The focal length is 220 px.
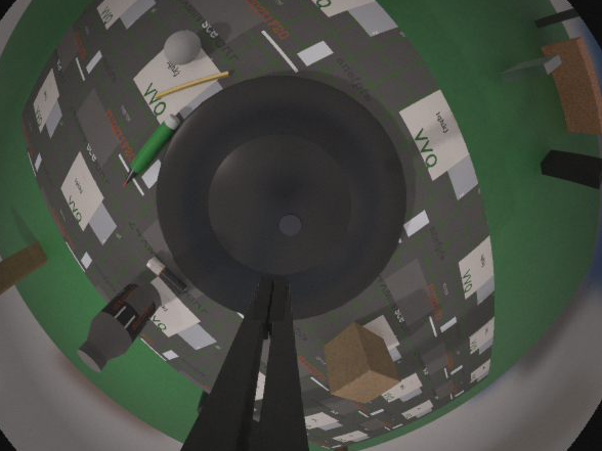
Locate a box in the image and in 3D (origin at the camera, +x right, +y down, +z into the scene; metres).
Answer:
(359, 365), at (0.060, 0.140, 0.186)

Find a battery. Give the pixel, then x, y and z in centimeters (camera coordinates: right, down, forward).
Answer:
(166, 275), at (-14.3, 5.4, 20.2)

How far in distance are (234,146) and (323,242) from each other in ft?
0.384

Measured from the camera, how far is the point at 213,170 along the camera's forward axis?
0.588ft

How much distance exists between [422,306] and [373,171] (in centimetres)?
18.8

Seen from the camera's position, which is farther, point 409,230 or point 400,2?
point 400,2

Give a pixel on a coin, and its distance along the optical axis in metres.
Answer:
(290,225), 0.196 metres

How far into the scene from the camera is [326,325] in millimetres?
242

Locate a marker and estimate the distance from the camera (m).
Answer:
(153,146), 0.161 m

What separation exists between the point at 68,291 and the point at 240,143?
98.62 inches

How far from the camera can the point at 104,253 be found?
20.4cm

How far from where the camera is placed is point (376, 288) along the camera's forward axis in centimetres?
22.9

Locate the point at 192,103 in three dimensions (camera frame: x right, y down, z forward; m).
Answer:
(-0.097, -0.111, 0.164)

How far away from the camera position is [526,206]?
1.109m

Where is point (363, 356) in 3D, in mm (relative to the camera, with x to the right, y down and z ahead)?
(65, 132, 191)

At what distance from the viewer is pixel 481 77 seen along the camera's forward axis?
2.740 feet

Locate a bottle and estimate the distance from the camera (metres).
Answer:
[119,323], 0.148 metres

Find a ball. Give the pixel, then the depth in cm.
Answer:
(182, 47), 12.1 cm

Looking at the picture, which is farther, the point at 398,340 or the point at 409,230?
the point at 398,340

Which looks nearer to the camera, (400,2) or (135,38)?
(135,38)

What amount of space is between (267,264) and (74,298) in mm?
2427

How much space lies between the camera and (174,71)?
0.495 feet

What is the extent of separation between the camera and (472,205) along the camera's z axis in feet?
0.669
